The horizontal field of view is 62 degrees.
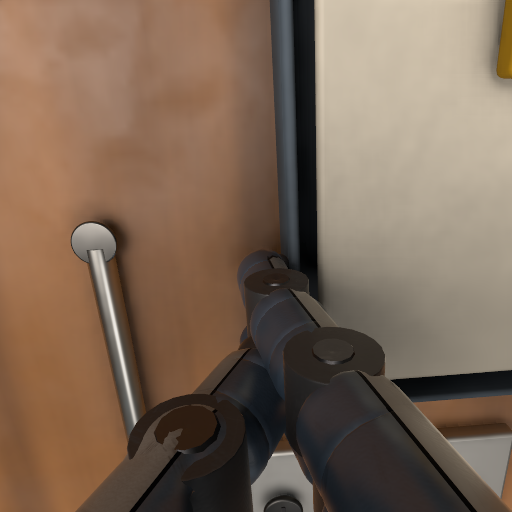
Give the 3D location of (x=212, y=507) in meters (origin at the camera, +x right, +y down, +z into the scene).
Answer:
(-0.007, 0.039, 0.066)

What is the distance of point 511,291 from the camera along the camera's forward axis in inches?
4.89

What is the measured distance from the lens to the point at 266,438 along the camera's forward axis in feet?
0.259

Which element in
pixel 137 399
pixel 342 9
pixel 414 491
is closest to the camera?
pixel 414 491

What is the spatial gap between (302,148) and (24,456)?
0.180 metres

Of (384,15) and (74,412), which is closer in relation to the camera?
(384,15)

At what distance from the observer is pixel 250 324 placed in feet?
0.323

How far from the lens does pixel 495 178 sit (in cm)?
11.2

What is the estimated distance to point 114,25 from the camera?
130mm

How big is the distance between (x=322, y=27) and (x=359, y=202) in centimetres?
4.3

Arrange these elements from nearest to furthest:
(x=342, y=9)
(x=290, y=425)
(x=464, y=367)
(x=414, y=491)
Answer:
(x=414, y=491) → (x=290, y=425) → (x=342, y=9) → (x=464, y=367)

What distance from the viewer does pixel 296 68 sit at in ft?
0.440

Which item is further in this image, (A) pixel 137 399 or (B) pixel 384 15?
(A) pixel 137 399

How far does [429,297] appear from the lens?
0.124 meters

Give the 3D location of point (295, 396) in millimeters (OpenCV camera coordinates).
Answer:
(7, 23, 71)

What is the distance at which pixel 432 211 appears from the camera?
0.375ft

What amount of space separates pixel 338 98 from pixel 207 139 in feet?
0.180

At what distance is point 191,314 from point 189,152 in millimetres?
63

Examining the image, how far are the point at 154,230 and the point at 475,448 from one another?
16.8 centimetres

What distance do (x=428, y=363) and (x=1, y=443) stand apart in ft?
0.596

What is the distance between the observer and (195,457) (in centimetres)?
6.6

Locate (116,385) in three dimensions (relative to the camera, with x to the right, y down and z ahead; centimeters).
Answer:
(-5.5, 5.1, 16.8)

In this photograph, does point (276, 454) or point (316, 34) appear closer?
point (316, 34)
